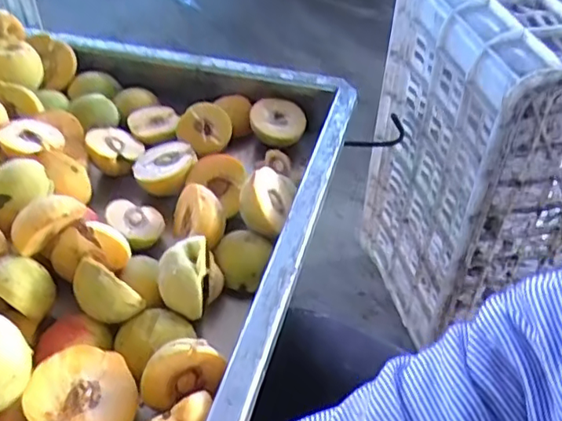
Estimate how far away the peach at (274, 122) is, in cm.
63.3
